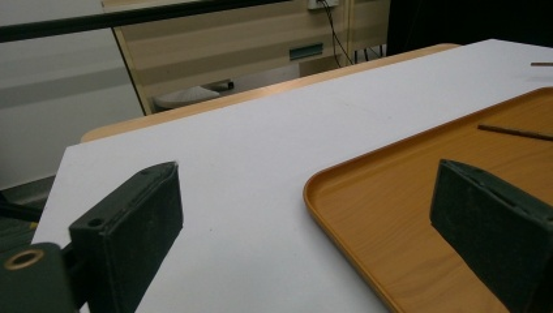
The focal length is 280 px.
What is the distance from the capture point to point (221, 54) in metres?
1.35

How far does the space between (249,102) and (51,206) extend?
0.875ft

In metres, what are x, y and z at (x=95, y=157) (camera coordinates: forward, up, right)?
(0.326, -0.001, -0.210)

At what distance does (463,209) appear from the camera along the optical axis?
3.30 inches

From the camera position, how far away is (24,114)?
109.1 centimetres

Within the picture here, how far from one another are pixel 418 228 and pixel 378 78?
1.056 ft

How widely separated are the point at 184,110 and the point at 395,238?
37.1 cm

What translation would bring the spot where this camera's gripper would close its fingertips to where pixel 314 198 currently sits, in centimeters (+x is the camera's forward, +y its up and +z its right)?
(11.8, -2.7, 2.1)

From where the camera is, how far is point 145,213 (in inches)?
2.79

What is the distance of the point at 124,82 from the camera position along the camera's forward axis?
120.1 cm

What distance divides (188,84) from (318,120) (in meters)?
1.16

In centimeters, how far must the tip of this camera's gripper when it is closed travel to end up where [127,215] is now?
6.6

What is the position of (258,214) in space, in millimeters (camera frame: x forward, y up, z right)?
(228, -47, -15)

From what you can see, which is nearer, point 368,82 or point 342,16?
point 368,82

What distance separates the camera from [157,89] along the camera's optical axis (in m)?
1.31

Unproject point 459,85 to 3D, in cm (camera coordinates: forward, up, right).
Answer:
(40.8, 10.3, 26.5)

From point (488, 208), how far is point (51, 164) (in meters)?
1.55

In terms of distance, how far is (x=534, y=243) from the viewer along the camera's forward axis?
0.205 feet

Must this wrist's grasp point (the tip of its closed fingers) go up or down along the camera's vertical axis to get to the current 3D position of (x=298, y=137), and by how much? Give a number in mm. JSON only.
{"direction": "up", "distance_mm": 29}

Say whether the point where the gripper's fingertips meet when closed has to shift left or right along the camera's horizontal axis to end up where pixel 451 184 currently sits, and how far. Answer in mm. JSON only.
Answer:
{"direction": "right", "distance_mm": 45}

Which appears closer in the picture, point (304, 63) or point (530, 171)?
point (530, 171)

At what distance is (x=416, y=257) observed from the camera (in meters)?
0.18

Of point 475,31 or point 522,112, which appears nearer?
point 522,112

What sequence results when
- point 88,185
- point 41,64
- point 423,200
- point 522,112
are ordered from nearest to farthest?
1. point 423,200
2. point 88,185
3. point 522,112
4. point 41,64

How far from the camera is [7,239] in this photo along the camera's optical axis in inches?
43.21

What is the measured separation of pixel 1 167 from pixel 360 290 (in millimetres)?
1523

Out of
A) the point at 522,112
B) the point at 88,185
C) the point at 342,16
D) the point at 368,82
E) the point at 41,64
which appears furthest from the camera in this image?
the point at 342,16
